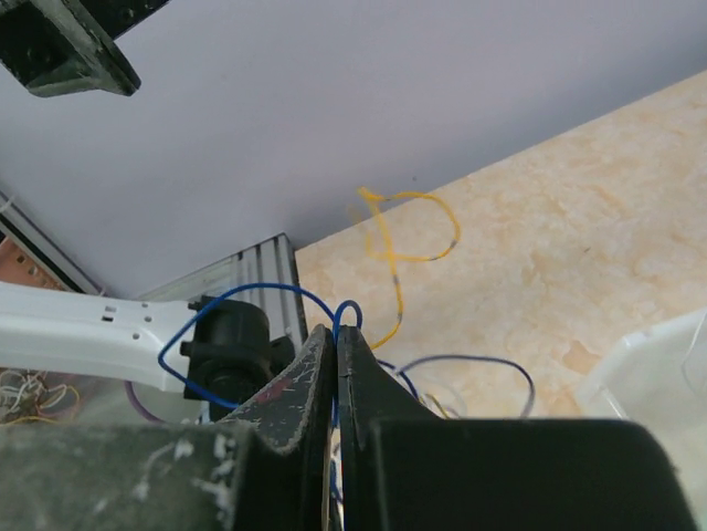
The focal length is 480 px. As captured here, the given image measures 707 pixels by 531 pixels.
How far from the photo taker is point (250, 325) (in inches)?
16.16

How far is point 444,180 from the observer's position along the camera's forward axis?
719 millimetres

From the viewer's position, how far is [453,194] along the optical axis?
64.5 cm

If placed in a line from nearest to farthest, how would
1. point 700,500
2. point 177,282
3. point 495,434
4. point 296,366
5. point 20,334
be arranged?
point 495,434
point 296,366
point 700,500
point 20,334
point 177,282

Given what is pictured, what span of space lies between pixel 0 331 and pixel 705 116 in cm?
75.4

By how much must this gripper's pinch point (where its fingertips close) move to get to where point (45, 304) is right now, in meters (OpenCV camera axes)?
(-0.233, 0.009, 0.215)

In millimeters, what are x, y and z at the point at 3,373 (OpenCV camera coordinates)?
(-494, 152, 665)

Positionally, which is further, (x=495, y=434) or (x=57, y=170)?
(x=57, y=170)

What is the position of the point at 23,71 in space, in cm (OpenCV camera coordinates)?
(-10.3, -6.1, 14.8)

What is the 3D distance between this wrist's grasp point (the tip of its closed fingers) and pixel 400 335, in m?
0.369

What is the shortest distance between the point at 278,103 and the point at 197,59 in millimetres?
107

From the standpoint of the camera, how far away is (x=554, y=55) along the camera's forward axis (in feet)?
2.080

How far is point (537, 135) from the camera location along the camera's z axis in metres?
0.702

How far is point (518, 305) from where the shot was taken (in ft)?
1.581

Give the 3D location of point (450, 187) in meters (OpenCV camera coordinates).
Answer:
(0.133, -0.107, 0.658)

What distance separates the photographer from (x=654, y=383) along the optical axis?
0.355 metres

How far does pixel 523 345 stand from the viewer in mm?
449

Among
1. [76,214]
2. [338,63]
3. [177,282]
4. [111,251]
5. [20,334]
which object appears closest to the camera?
[20,334]

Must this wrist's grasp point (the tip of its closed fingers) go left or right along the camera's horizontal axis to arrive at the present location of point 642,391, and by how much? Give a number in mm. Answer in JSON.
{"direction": "right", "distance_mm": 224}

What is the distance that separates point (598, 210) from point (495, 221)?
4.41 inches

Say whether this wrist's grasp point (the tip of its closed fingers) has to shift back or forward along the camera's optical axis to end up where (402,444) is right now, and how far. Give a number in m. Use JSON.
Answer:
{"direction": "back", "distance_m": 0.116}

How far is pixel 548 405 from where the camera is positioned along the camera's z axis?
399 mm

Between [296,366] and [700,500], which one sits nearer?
[296,366]

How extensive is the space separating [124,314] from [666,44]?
0.758 m

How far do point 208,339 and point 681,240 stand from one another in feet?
1.487

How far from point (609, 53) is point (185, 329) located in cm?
64.8

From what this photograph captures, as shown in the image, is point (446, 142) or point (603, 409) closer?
point (603, 409)
